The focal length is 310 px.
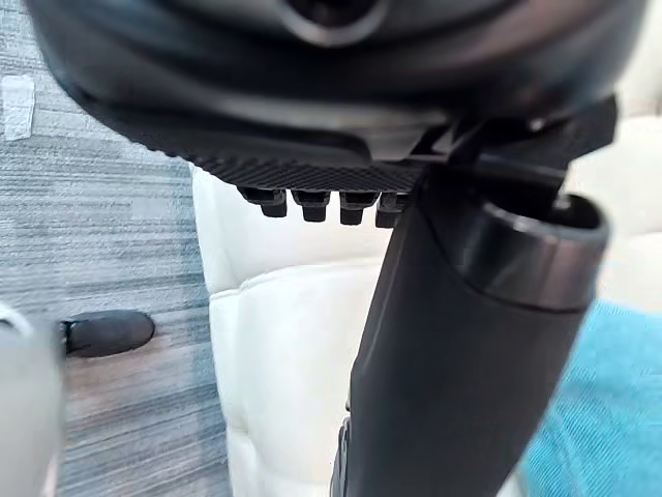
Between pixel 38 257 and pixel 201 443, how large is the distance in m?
0.420

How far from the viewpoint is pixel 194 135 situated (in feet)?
0.169

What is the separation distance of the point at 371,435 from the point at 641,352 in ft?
0.731

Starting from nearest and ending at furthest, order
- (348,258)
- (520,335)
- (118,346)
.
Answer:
(520,335)
(348,258)
(118,346)

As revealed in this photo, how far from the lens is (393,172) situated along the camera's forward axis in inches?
2.42

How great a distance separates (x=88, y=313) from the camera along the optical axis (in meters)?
0.512

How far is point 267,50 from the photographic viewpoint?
0.130 feet

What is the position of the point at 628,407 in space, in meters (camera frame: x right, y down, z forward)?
(0.179, 0.089, 0.191)

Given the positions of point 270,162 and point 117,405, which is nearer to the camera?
point 270,162

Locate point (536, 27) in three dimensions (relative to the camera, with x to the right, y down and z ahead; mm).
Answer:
(23, -29, 37)

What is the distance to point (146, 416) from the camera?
1.745 ft

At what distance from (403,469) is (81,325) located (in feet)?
1.915

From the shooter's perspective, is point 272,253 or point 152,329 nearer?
point 272,253

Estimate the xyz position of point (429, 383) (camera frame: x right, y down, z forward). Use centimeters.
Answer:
(1.5, 2.1, 5.5)

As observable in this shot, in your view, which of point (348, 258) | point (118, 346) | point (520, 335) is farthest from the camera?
point (118, 346)

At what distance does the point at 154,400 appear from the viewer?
541 millimetres

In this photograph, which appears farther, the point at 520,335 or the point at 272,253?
the point at 272,253

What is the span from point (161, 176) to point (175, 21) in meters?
0.667

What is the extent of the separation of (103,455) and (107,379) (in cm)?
11.9

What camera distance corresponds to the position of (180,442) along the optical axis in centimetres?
54.9

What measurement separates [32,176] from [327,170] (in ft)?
2.264

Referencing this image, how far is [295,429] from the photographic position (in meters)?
0.303

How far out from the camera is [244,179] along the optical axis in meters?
0.077
